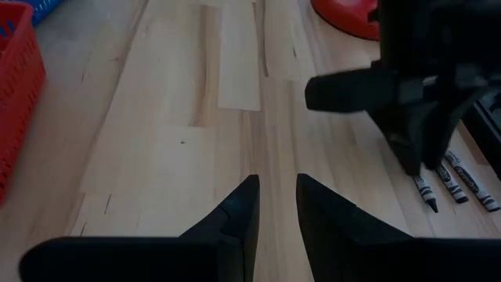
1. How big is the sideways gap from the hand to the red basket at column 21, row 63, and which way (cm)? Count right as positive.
-17.2
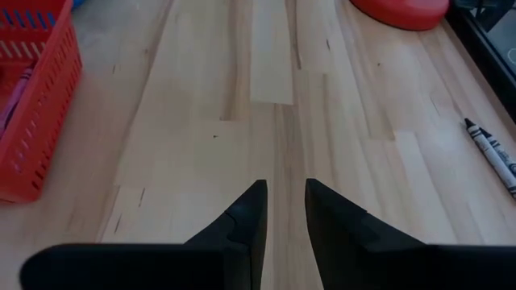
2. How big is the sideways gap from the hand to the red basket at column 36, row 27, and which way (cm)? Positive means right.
-18.4
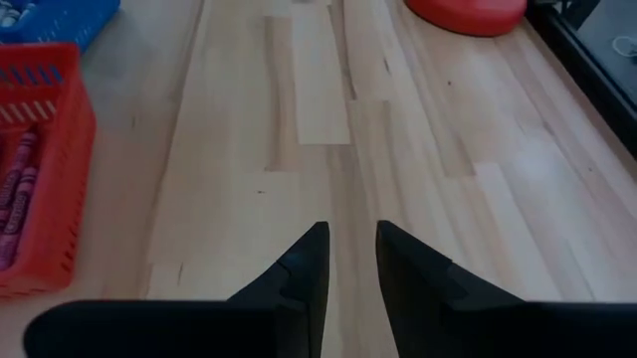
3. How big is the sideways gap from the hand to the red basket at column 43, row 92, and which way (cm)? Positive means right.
-19.6
